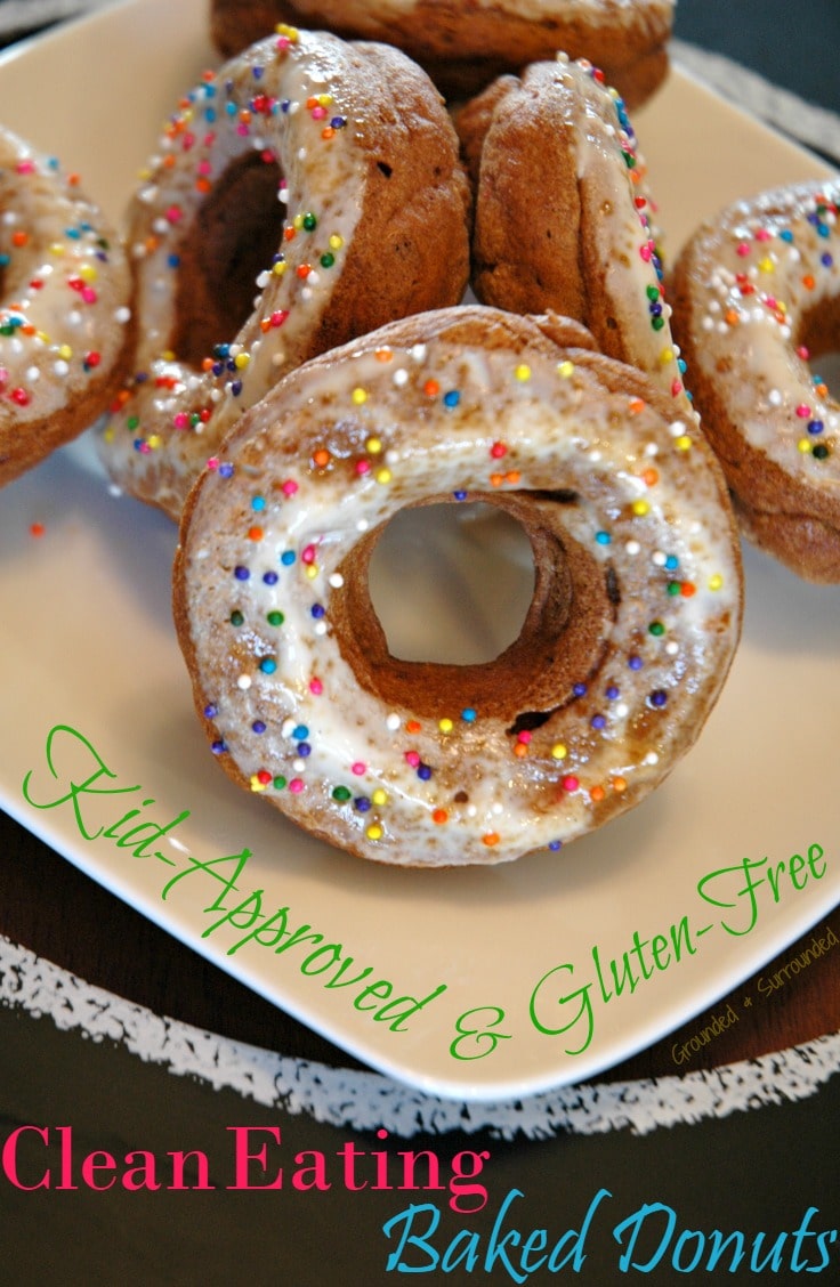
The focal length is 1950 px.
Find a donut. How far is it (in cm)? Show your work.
Pixel: (571, 641)
Edge pixels: (208, 737), (702, 444)
Apparent size = √((702 - 208)² + (737 - 444)²) = 574 px
Actual size ≈ 8.2 cm
Distance from the camera = focal length × actual size / apparent size = 1950 × 8.2 / 574 = 27.9 cm
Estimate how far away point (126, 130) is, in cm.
36.6
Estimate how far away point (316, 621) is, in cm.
27.8
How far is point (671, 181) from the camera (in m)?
0.375
